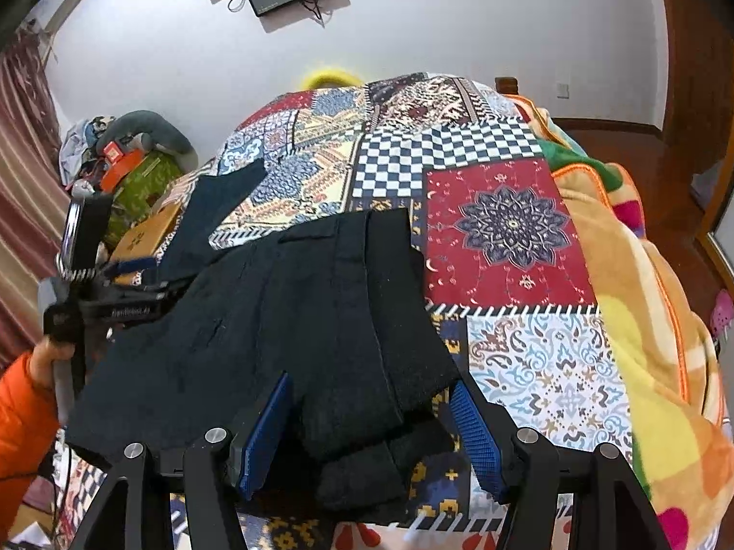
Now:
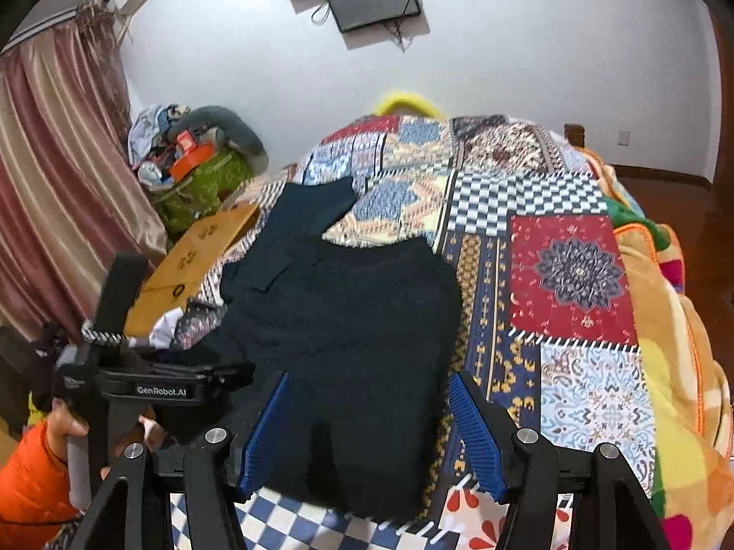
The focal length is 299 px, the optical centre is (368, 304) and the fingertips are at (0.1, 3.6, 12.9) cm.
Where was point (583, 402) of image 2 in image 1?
[529, 386]
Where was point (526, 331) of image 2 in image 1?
[447, 303]
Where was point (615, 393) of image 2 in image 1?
[571, 370]
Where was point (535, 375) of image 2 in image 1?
[460, 358]
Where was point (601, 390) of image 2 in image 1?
[553, 367]
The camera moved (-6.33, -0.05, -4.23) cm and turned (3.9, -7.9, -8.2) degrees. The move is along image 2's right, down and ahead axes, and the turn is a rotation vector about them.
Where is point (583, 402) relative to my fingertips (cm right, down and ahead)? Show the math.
Match in image 1: (529, 386)
Lens distortion: too large to triangulate
Depth ≈ 20.2 cm
Right of the camera ≈ 18.8 cm
Down from the camera ≈ 8.6 cm
Offset = (right, down, depth) - fingertips = (18.8, 8.6, 20.2) - (0.1, 3.6, 12.9) = (18.7, 5.0, 7.3) cm
Between the fingers? no
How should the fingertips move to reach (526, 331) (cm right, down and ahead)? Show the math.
Match in image 1: (447, 303)
Lens distortion: too large to triangulate
Depth ≈ 27.0 cm
Right of the camera ≈ 15.8 cm
Down from the camera ≈ 2.7 cm
Offset = (right, down, depth) - fingertips = (15.8, 2.7, 27.0) - (0.1, 3.6, 12.9) = (15.7, -0.9, 14.1) cm
Between the fingers? no
